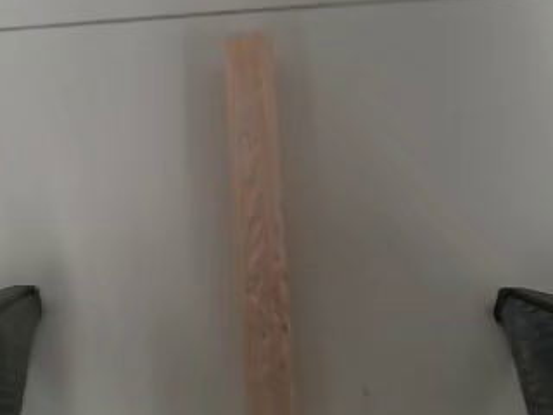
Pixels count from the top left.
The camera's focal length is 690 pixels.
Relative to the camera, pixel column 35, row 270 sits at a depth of 10 centimeters.
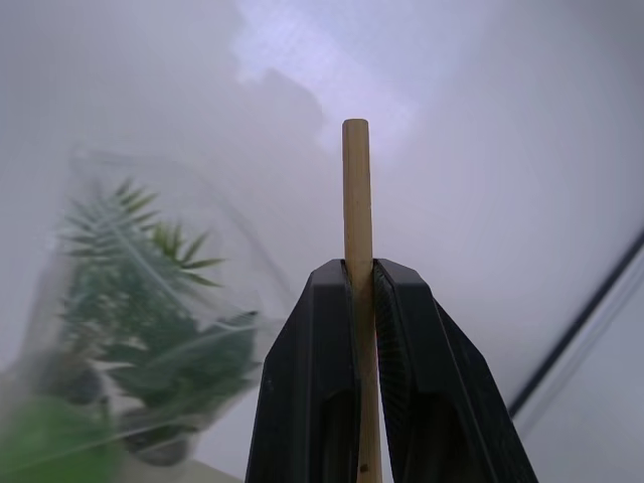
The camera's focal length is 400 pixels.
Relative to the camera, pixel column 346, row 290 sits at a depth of 8 centimeters.
